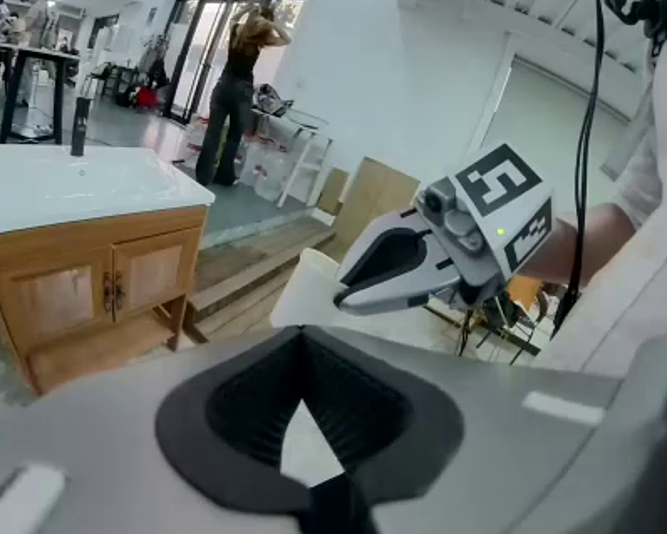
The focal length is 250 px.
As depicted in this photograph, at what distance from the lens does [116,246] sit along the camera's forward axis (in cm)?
47.7

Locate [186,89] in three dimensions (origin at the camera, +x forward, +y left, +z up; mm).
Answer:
(3052, 2416, 2848)

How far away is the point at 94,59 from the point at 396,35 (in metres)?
4.92

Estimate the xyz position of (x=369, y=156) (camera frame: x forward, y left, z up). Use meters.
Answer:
(2.335, -0.377, 1.079)

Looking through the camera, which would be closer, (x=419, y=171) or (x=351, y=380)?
(x=351, y=380)

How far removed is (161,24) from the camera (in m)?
2.53

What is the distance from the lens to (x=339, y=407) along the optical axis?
0.09 metres

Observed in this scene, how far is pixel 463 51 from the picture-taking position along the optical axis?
1.74 metres

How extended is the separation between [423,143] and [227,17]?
11.922ft

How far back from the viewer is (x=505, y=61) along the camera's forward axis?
167.7cm

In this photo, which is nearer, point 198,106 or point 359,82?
point 359,82

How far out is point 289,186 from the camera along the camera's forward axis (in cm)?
221.9

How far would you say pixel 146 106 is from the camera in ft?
9.72

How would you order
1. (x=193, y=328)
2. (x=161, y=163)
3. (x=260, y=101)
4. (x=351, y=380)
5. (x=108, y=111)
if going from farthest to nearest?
(x=108, y=111)
(x=260, y=101)
(x=193, y=328)
(x=161, y=163)
(x=351, y=380)

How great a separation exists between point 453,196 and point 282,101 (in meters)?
2.46

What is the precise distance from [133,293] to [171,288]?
0.449 feet

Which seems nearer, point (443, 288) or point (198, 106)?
point (443, 288)

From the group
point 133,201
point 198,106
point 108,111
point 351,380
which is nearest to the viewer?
point 351,380

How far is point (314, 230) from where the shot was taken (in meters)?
2.31

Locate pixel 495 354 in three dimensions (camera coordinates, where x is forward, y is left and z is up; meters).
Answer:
(2.194, -1.476, -0.849)

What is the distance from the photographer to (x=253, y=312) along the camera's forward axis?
128.7 cm

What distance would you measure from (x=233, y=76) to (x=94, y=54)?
4.11 metres

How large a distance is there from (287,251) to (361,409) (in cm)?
174.8
